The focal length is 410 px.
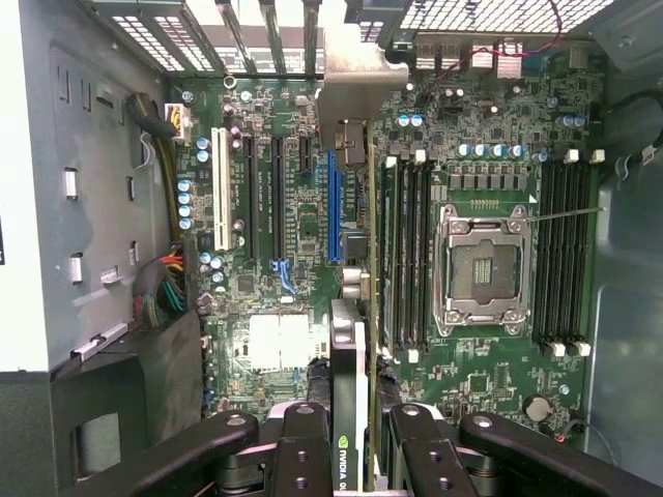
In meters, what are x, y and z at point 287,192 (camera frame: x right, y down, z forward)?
(-0.032, -0.045, 0.303)

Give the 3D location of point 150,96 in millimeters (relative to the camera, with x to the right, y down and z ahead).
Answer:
(-119, -104, 268)

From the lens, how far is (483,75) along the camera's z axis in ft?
0.95

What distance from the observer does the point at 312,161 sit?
0.979 feet

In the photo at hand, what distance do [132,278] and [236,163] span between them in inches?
4.34

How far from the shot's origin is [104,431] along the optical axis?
183 mm

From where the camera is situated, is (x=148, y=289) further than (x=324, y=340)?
No

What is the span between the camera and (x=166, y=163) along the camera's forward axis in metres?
0.29

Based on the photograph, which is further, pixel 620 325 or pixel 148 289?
pixel 620 325

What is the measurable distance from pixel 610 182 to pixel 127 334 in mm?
349

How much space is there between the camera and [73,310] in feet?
0.59

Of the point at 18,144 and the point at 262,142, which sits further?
the point at 262,142

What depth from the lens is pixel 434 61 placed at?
286 mm

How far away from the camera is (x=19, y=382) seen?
0.16m

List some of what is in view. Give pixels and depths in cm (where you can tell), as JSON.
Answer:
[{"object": "thin black gpu card", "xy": [349, 343]}, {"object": "flat green motherboard", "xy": [477, 388], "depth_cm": 32.9}]

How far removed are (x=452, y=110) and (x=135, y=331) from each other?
25.7cm

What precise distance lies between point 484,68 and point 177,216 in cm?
24.0

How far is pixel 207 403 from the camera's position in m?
0.32
